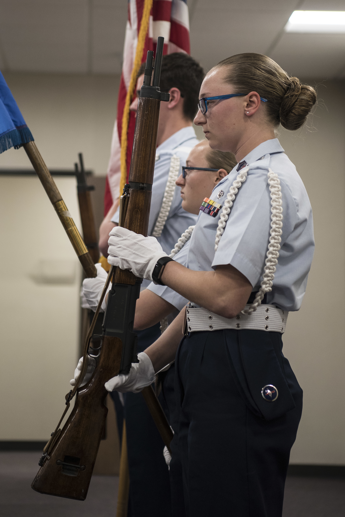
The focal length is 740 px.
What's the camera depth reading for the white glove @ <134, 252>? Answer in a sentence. Its depth is about 1.62 m.
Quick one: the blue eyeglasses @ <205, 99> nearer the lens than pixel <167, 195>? Yes.
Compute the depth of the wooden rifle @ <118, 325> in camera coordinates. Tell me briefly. Around 1.65 m.
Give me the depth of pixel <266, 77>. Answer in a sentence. Pixel <266, 77> sits about 1.58 m away.
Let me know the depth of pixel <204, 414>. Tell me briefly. Approximately 1.50 m.
